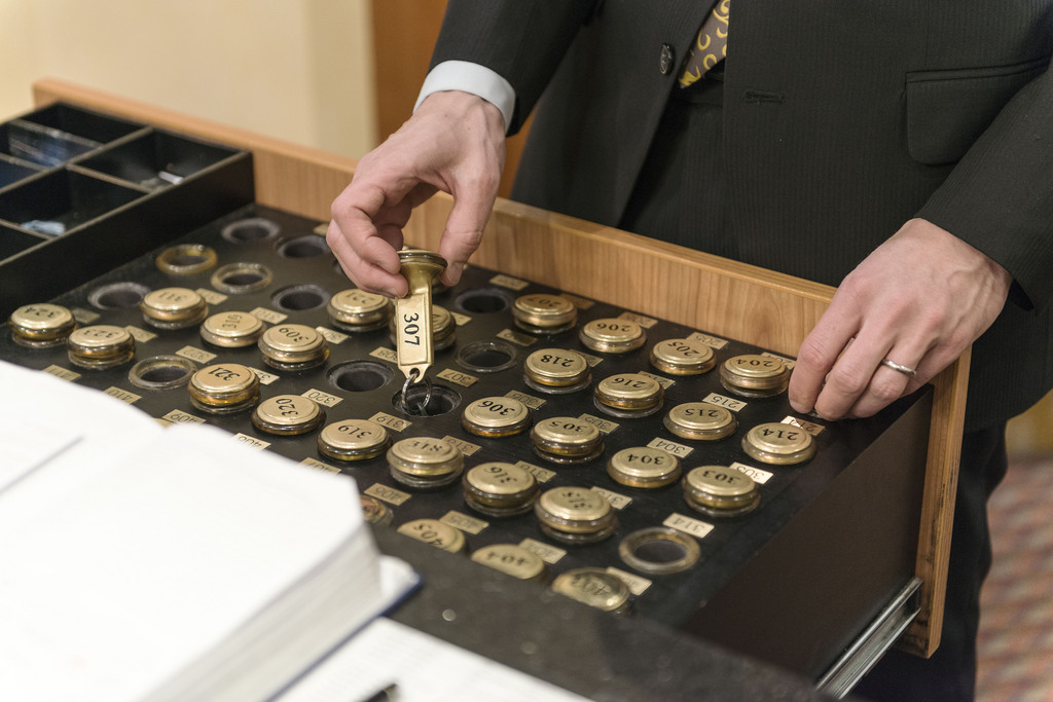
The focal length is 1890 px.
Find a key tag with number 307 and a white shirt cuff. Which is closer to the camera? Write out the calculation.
Key tag with number 307: pixel (415, 322), depth: about 113.1 cm
White shirt cuff: pixel (472, 85), depth: about 128.2 cm
Compare the depths: 113.1 < 128.2
Closer: key tag with number 307
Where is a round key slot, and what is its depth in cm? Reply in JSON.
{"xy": [659, 551], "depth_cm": 98.5}
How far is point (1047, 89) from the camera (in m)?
1.128
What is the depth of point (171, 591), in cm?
80.5
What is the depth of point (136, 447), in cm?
88.4
